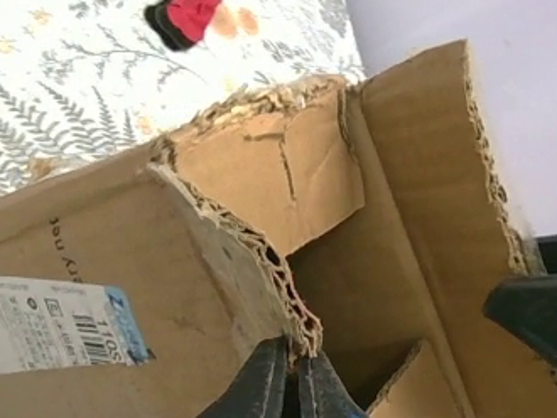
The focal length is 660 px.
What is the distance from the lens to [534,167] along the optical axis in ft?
2.380

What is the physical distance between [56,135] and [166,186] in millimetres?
294

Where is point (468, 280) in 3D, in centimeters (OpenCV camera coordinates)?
(6.9, 2.6, 23.8)

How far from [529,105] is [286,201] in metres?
0.599

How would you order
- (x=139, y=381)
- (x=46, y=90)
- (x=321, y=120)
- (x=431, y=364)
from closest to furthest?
(x=139, y=381) → (x=321, y=120) → (x=431, y=364) → (x=46, y=90)

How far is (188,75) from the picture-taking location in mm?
547

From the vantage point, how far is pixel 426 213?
24.0 cm

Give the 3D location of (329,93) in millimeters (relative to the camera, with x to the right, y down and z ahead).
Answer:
(18, -39, 232)

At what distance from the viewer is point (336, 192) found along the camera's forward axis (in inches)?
9.14

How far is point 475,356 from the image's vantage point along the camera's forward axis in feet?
0.813

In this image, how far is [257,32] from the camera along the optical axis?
0.646m

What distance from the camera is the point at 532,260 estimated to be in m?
0.222

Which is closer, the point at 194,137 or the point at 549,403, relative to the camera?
the point at 194,137

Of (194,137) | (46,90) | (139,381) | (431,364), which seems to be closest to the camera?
(194,137)

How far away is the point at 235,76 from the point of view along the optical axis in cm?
59.7

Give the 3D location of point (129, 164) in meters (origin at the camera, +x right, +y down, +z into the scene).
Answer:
(-0.038, -0.011, 0.171)

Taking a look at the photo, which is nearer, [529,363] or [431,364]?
[529,363]

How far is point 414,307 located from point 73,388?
131 millimetres

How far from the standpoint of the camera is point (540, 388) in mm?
233

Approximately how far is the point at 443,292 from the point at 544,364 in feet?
0.148

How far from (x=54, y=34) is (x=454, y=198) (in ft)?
1.071

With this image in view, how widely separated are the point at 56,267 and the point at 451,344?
0.150m

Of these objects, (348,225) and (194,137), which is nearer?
(194,137)
